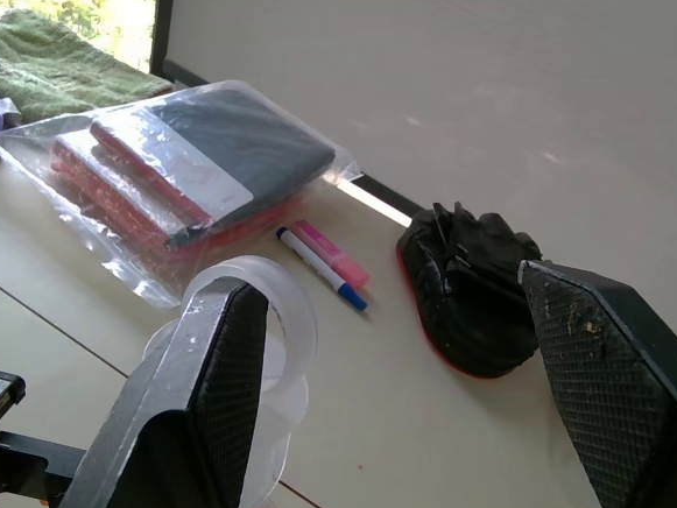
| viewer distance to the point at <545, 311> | 0.09m. |
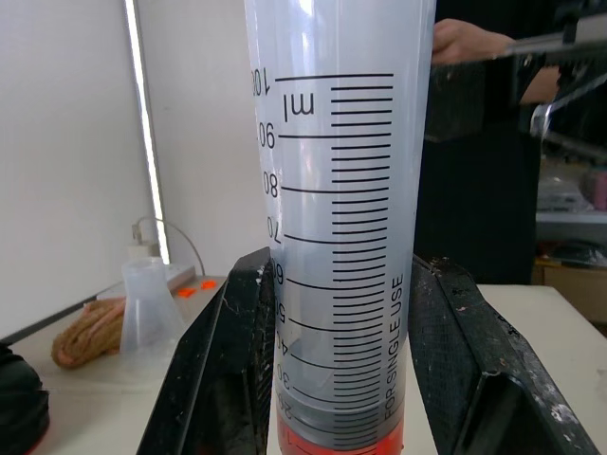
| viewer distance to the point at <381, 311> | 0.08m. |
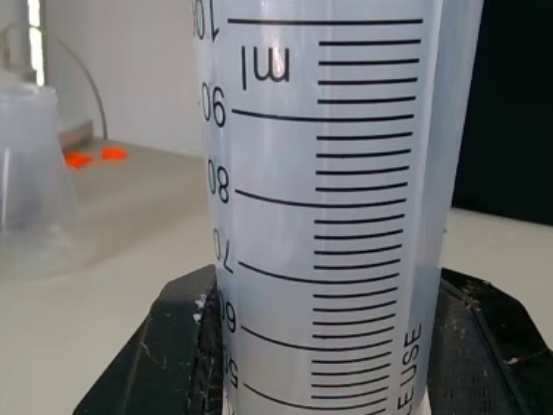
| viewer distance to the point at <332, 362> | 0.08m. |
